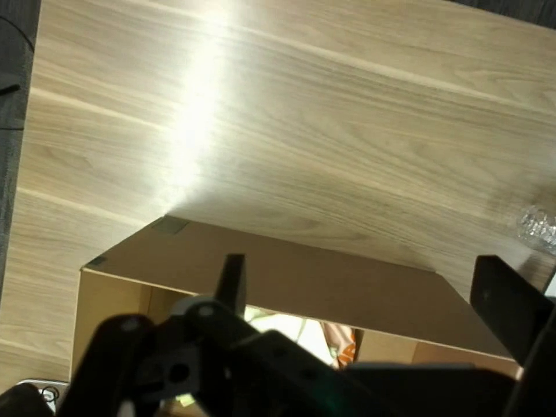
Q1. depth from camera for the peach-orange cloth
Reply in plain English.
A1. 0.661 metres.

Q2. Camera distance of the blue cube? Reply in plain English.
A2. I can't see the blue cube here.

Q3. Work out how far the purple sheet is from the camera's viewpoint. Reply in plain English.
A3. This image doesn't seem to have a purple sheet in it.

